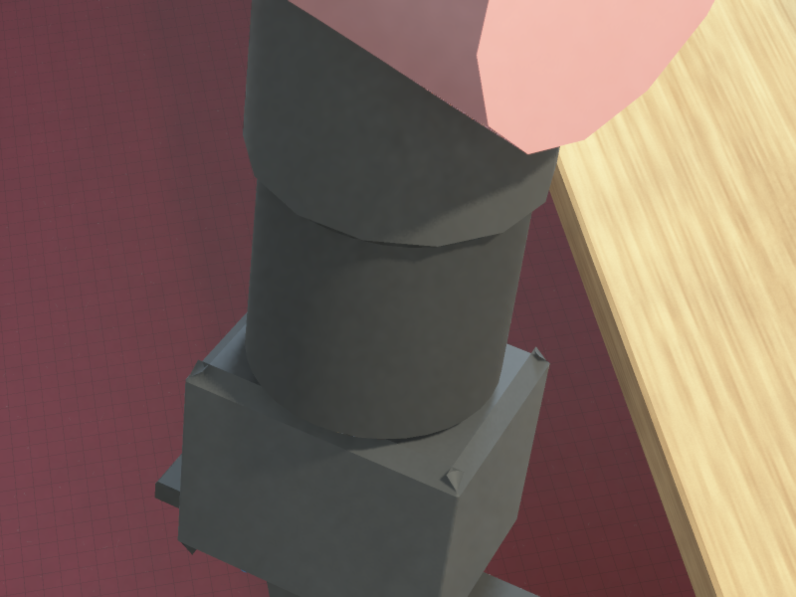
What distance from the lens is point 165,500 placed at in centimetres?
47.0

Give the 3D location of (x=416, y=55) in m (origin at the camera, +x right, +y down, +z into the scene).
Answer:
(0.003, -0.040, 0.317)

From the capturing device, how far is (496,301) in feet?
1.275

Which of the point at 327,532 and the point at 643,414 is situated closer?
the point at 327,532

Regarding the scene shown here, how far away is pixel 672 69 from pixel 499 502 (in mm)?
553

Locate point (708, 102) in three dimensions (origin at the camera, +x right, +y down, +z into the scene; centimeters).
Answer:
(15.3, -9.6, 94.0)

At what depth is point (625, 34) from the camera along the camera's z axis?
337 mm

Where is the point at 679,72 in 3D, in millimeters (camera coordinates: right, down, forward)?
(141, -113, 955)

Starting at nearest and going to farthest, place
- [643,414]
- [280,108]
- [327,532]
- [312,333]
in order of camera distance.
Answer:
[280,108], [312,333], [327,532], [643,414]

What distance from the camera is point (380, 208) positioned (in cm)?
35.7

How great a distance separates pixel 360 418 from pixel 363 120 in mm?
76

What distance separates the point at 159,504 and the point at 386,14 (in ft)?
5.307

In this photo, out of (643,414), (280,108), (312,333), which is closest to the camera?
(280,108)

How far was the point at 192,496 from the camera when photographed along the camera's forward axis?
0.436m

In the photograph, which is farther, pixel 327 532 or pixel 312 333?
pixel 327 532

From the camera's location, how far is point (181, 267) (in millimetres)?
2105

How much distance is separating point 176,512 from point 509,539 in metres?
0.330

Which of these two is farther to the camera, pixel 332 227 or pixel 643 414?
pixel 643 414

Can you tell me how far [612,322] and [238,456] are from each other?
452 millimetres

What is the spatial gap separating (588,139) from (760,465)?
20.3 centimetres

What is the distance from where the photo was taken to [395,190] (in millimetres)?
354

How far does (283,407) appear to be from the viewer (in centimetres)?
41.0

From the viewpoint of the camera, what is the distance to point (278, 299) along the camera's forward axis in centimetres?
38.8
